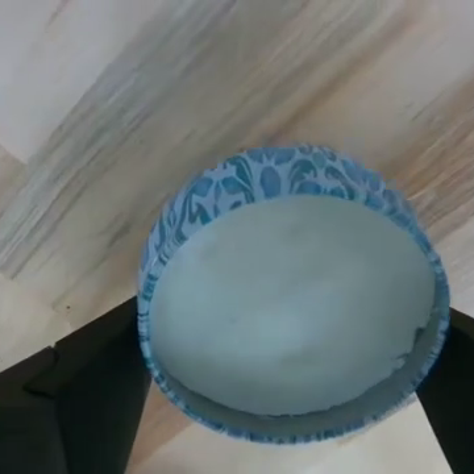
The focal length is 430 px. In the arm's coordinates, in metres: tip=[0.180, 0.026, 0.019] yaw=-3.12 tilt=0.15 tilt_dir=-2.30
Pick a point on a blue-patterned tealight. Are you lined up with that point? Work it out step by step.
Blue-patterned tealight: pixel (295, 289)
Where the gripper would land: (280, 315)
Error right in the picture ≈ -0.002 m
Error up in the picture ≈ 0.015 m
Picture right, in the arm's axes = (cos(yaw), sin(yaw)) = (cos(-3.12), sin(-3.12)) = (-1.000, -0.022)
Picture up, in the arm's axes = (-sin(yaw), cos(yaw)) = (0.022, -1.000)
Move = error right × picture right + error up × picture up = -0.002 × (-1.000, -0.022) + 0.015 × (0.022, -1.000) = (0.002, -0.015) m
New position = tip + move = (0.180, 0.026) + (0.002, -0.015) = (0.182, 0.011) m
Length of the move = √(0.002² + (-0.015)²) = 0.015 m
Lined up (within 0.02 m)? 0.015 < 0.02, so yes
